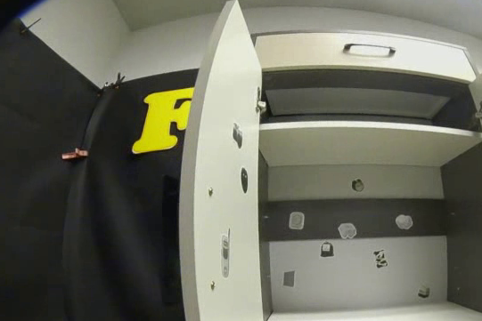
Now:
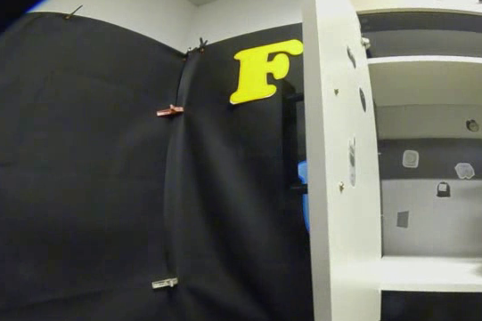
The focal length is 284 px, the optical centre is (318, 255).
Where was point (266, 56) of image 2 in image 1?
[174, 102]
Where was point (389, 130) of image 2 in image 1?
[279, 192]
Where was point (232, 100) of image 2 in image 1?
[134, 148]
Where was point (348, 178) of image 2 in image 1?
[218, 269]
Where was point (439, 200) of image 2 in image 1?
[323, 259]
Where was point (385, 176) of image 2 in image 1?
[271, 239]
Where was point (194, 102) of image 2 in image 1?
[98, 147]
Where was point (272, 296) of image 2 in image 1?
out of view
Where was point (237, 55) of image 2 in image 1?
[147, 98]
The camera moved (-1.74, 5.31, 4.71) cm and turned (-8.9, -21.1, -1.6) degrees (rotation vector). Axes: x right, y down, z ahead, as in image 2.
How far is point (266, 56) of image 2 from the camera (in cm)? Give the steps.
In image 1: (174, 102)
Lens distortion: too large to triangulate
Estimated depth ≈ 77.6 cm
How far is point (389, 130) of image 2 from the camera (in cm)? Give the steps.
In image 1: (279, 192)
Lens distortion: too large to triangulate
Estimated depth ≈ 64.6 cm
